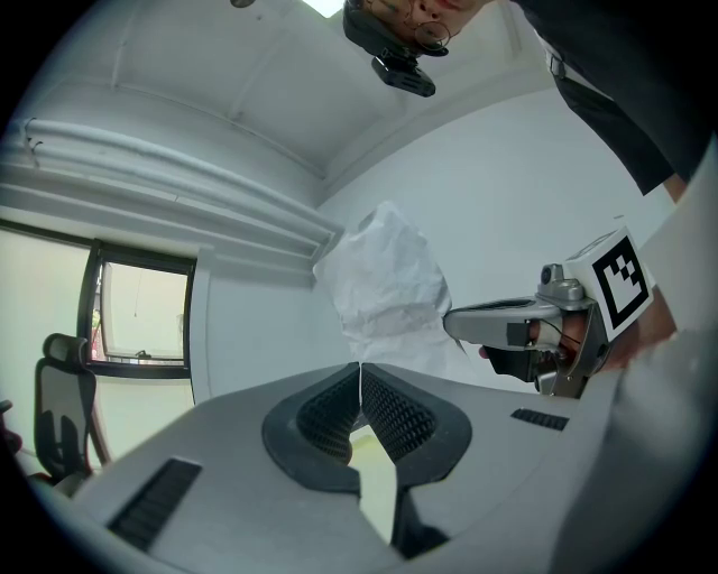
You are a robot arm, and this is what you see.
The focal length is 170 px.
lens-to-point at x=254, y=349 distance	1.12 m
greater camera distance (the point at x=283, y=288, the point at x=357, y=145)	The point at x=357, y=145
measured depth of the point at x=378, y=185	1.29 m
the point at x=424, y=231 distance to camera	1.00 m
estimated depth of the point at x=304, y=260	1.70 m
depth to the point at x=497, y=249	0.73 m
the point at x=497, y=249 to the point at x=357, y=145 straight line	1.99 m
